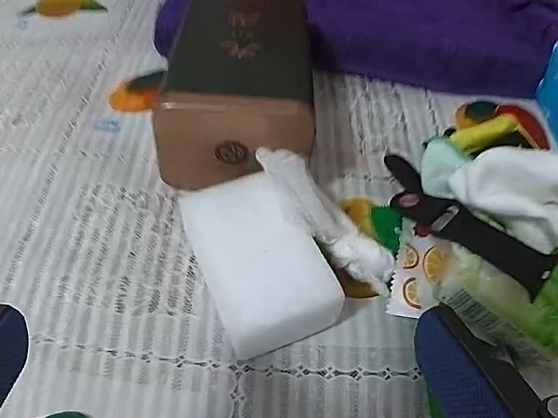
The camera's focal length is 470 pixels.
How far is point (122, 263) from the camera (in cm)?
23.1
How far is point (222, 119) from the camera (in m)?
0.220
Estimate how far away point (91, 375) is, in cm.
19.2
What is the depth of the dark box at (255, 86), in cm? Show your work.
True size ≈ 7.7 cm
Opposite edges: (159, 92), (313, 83)
Size in the image = √((313 − 159)² + (92 − 83)²) = 154 px
Depth = focal length × true size / size in the image = 470 × 7.7 / 154 = 23.5 cm
